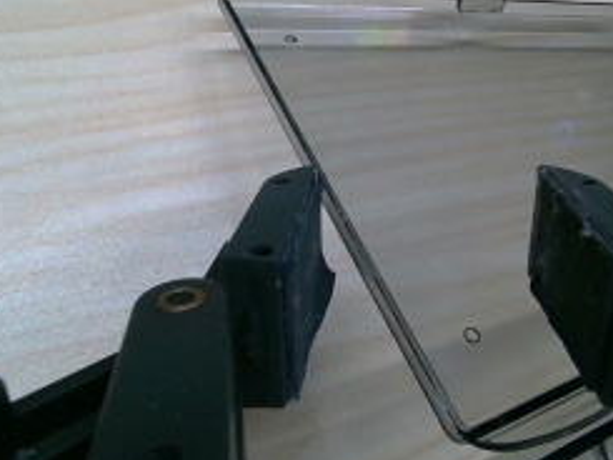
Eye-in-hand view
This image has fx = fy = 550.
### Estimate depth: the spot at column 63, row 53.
about 14.0 centimeters

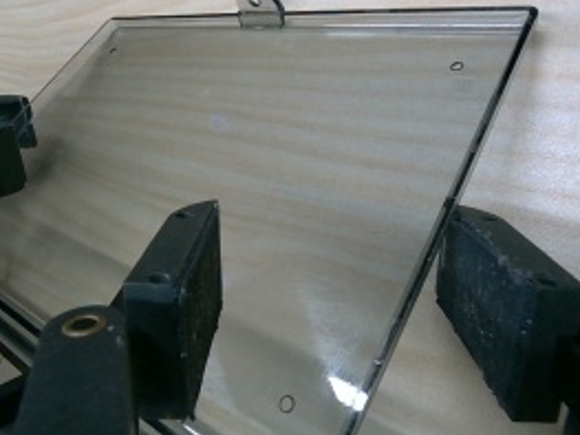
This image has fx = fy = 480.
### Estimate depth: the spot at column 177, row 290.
about 7.0 centimeters

